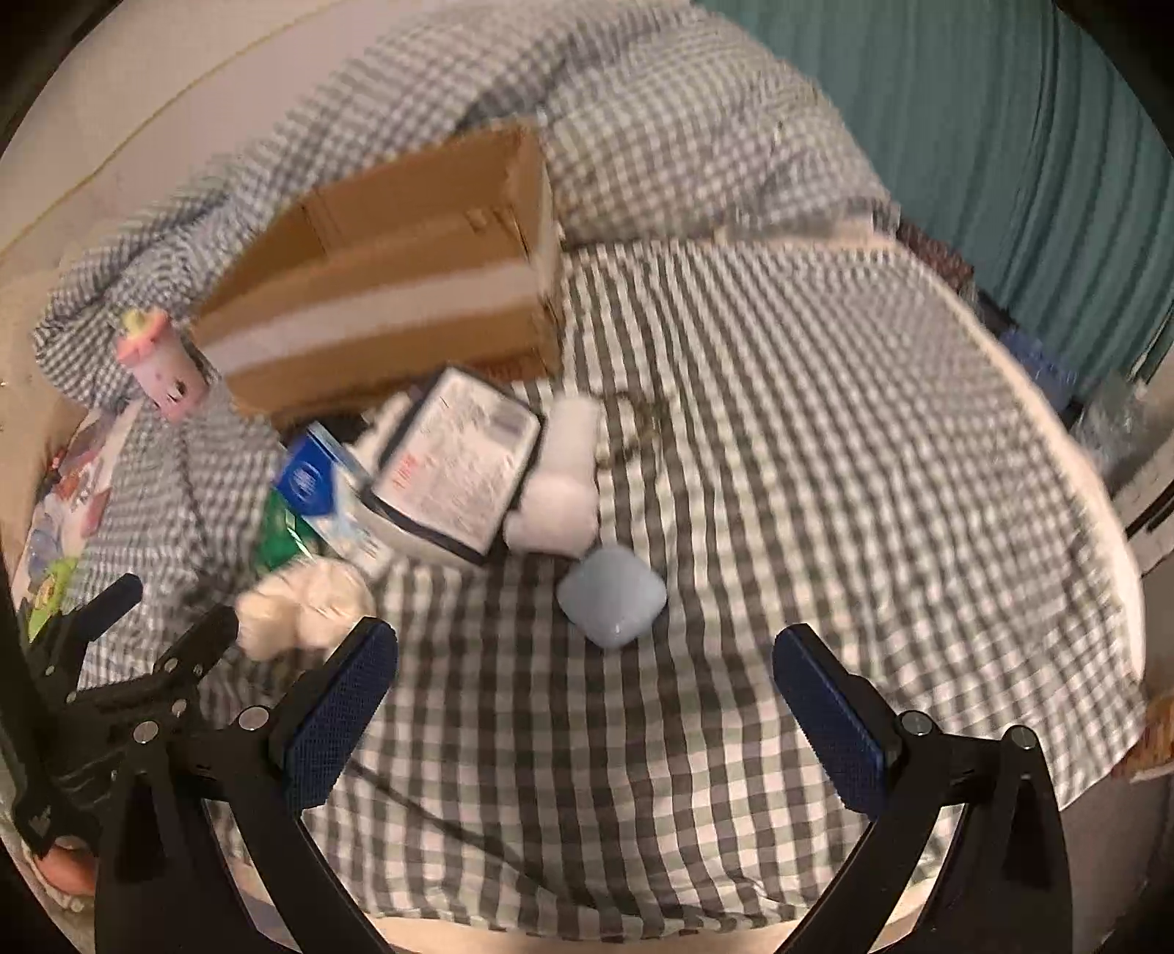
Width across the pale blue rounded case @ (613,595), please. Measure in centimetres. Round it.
5 centimetres, roughly.
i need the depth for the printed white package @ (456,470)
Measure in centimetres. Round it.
23 centimetres from the camera.
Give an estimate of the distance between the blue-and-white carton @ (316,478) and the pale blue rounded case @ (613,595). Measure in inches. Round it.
They're about 7 inches apart.
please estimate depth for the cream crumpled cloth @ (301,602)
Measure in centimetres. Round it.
Depth: 22 centimetres.
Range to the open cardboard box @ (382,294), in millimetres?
The depth is 233 millimetres.
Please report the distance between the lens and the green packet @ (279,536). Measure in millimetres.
Estimated at 248 millimetres.
